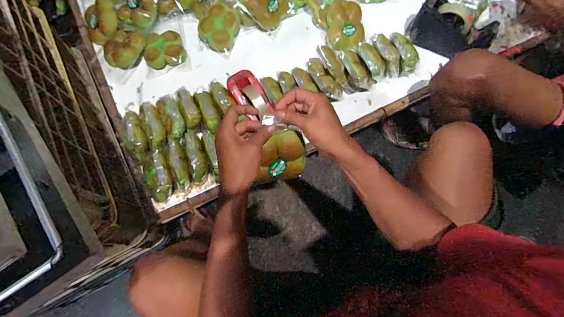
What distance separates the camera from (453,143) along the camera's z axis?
522 millimetres

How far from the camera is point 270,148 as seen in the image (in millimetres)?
475

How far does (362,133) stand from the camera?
75.2 centimetres

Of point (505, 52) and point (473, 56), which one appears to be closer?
point (473, 56)

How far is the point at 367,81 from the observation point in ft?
2.392

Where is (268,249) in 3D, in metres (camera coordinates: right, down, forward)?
(-0.045, 0.298, 0.942)

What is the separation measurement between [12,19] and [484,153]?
883 mm

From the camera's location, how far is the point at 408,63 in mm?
709

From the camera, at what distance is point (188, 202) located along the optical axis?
0.688 m

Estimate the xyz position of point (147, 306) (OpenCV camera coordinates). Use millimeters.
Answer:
(-194, 213, 415)

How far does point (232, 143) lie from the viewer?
41.5 cm

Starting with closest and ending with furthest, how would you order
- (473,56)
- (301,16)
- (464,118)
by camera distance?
1. (473,56)
2. (464,118)
3. (301,16)

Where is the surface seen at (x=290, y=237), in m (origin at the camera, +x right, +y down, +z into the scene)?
(0.027, 0.258, 0.946)

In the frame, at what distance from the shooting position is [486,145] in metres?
0.520

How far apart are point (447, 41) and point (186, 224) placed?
2.981ft

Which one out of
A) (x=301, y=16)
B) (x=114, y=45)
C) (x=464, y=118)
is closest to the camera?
(x=464, y=118)

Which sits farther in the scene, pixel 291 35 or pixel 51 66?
pixel 291 35

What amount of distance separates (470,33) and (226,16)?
24.73 inches

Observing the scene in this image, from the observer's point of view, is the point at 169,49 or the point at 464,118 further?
the point at 169,49

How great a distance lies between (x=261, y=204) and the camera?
0.974m

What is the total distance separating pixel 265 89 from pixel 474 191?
46.6 cm

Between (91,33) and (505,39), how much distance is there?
1.152 metres

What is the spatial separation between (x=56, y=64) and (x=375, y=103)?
753mm
